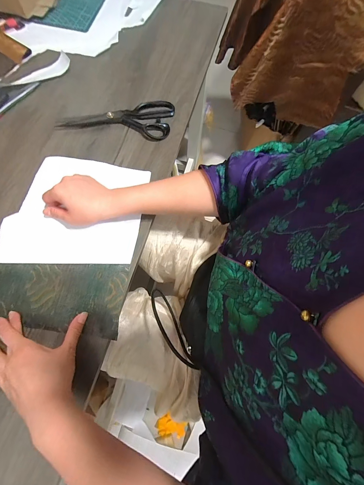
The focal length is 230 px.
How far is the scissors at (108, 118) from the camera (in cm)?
48.3
